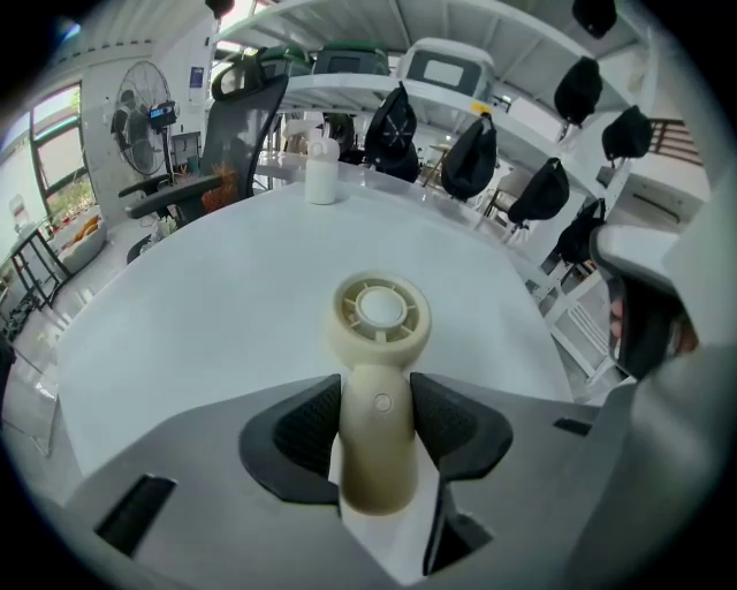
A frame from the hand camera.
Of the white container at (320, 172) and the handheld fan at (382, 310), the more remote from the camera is the white container.
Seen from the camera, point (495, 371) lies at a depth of 6.1 inches.
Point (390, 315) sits 4.0 inches from the camera.
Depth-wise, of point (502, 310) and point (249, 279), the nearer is point (249, 279).
